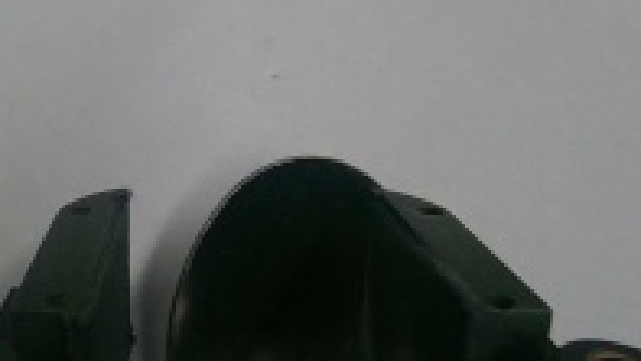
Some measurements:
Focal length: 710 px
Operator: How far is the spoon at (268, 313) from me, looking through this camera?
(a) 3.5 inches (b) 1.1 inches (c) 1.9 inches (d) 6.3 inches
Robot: a
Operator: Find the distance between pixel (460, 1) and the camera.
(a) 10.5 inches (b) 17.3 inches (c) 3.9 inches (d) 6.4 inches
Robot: d
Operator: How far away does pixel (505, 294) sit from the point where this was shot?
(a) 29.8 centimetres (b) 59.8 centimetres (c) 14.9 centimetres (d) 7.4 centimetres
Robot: d
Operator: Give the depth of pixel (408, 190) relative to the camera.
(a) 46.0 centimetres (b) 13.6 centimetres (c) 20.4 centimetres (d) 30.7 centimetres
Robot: b
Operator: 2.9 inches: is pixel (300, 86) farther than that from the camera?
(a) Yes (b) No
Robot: a
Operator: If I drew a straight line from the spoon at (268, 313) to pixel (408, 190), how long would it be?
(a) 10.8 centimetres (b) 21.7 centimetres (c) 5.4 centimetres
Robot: c
